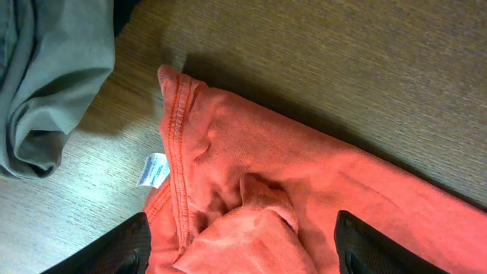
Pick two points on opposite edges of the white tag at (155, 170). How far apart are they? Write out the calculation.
True size: about 3.1 cm
Endpoints: (149, 187), (162, 153)
Apparent size = sqrt((162 - 149)^2 + (187 - 153)^2) = 36 px
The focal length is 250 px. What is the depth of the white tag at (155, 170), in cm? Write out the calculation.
Depth = focal length * true size / apparent size = 250 * 3.1 / 36 = 21.5 cm
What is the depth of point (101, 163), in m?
0.21
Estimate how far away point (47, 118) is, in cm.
14.5
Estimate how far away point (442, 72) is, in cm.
15.3
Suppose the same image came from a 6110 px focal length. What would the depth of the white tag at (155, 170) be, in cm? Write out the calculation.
Depth = focal length * true size / apparent size = 6110 * 3.1 / 36 = 526.1 cm
